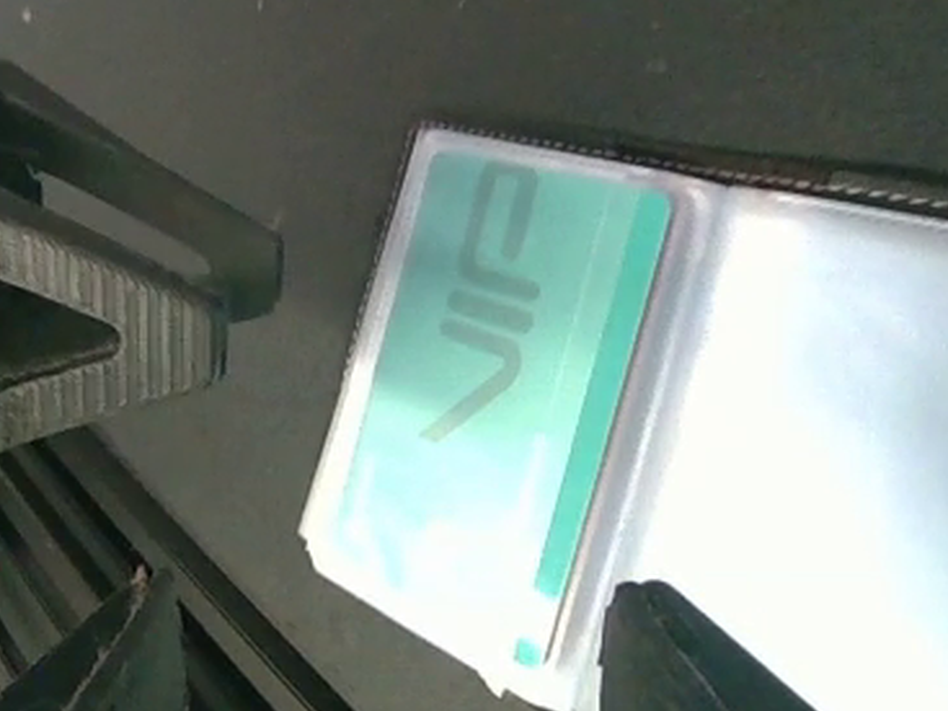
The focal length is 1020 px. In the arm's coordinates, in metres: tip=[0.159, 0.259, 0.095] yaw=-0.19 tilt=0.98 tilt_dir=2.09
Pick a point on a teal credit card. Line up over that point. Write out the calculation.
Teal credit card: at (504, 332)
Going straight down, the gripper lands at: (757, 594)
Error right in the image ≈ -0.044 m
Error up in the image ≈ 0.045 m
Image right, in the arm's axes = (cos(yaw), sin(yaw)) = (cos(-0.19), sin(-0.19)) = (0.982, -0.189)
Image up, in the arm's axes = (-sin(yaw), cos(yaw)) = (0.189, 0.982)
Move = error right · image right + error up · image up = -0.044 · (0.982, -0.189) + 0.045 · (0.189, 0.982) = (-0.035, 0.053) m
Target = tip + move = (0.159, 0.259) + (-0.035, 0.053) = (0.124, 0.312) m
Length of the move = √((-0.035)² + 0.053²) = 0.064 m
Already lined up (within 0.02 m)? 0.064 ≥ 0.02, so no
